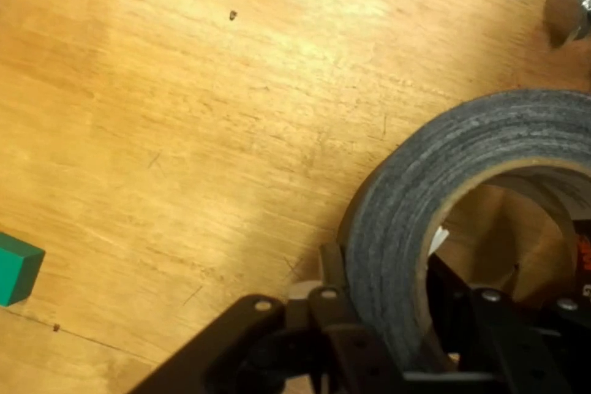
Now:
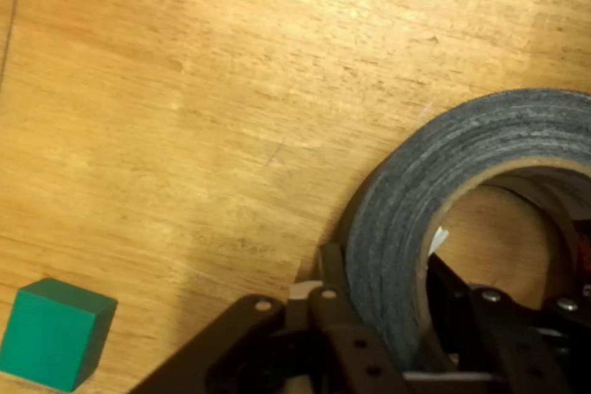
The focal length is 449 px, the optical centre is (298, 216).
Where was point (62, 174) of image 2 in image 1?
[11, 163]
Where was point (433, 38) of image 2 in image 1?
[267, 88]
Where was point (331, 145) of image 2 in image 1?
[193, 156]
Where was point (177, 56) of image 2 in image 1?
[91, 89]
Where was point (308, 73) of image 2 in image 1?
[179, 106]
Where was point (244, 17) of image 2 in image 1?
[137, 65]
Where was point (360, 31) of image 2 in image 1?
[216, 79]
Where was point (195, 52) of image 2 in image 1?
[102, 86]
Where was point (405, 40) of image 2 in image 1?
[247, 87]
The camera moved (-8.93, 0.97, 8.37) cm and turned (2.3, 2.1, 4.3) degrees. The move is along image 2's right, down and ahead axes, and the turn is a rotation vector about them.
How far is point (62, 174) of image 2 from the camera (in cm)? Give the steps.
Same point in image 1: (11, 163)
Lens distortion: small
With the camera's turn undone = (11, 163) rotated by (-2.3, -2.1, -4.3) degrees = (-14, 203)
Disparity in x = -14 − 62 = -76 px
Pixels from centre = -14 − 298 = -312 px
Depth = (focal length × move right − pixels from centre × move ahead) / disparity = (449 × (-8.93) − (-312) × 8.37) / (-76) = (-4009.57 − (-2611.44)) / (-76) = -1398.13 / (-76) = 18.4 cm
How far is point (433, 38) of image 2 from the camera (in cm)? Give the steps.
Same point in image 1: (267, 88)
Lens distortion: small
With the camera's turn undone = (267, 88) rotated by (-2.3, -2.1, -4.3) degrees = (242, 110)
Disparity in x = 242 − 433 = -191 px
Pixels from centre = 242 − 298 = -56 px
Depth = (focal length × move right − pixels from centre × move ahead) / disparity = (449 × (-8.93) − (-56) × 8.37) / (-191) = (-4009.57 − (-468.72)) / (-191) = -3540.85 / (-191) = 18.5 cm
